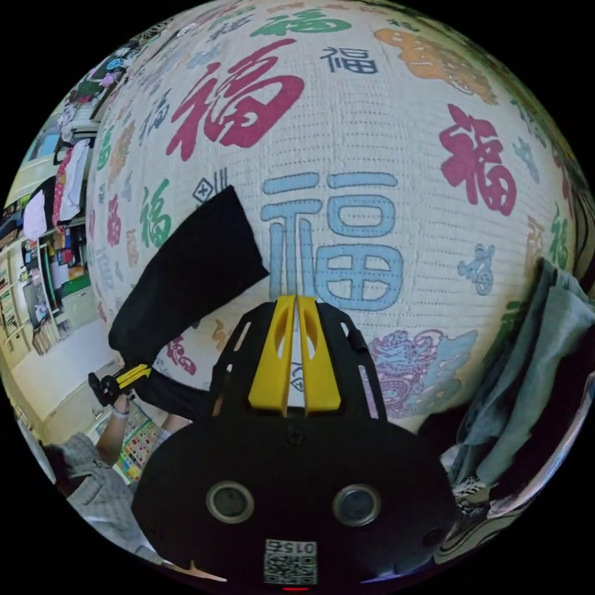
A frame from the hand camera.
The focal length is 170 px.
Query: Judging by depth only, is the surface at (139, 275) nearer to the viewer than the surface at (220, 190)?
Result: no
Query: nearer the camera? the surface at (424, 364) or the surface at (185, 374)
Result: Pretty sure it's the surface at (424, 364).
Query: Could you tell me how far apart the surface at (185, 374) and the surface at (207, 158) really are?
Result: It's about 42.7 centimetres.
